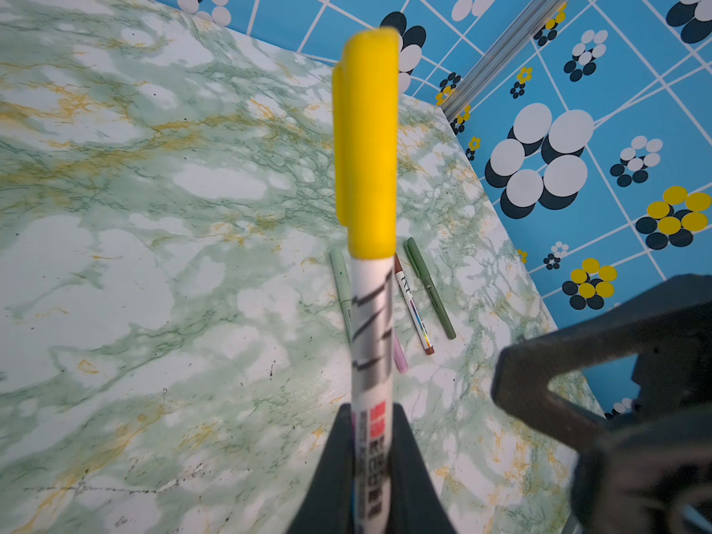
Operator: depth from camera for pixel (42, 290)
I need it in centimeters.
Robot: ~19.8 cm
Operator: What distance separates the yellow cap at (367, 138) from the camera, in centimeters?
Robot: ~5.4 cm
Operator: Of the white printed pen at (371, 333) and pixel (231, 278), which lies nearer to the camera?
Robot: The white printed pen at (371, 333)
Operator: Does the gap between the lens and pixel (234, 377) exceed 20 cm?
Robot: Yes
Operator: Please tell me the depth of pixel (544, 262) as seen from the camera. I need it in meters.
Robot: ~0.621 m
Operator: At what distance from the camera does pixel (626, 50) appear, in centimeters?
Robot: ~50.7 cm
